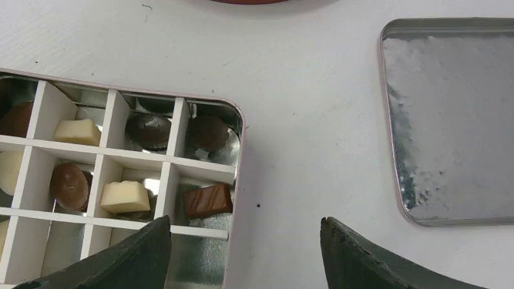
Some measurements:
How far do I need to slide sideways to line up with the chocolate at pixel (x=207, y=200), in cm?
left 2.7 cm
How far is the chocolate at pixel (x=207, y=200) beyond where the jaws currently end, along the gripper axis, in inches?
2.4 in
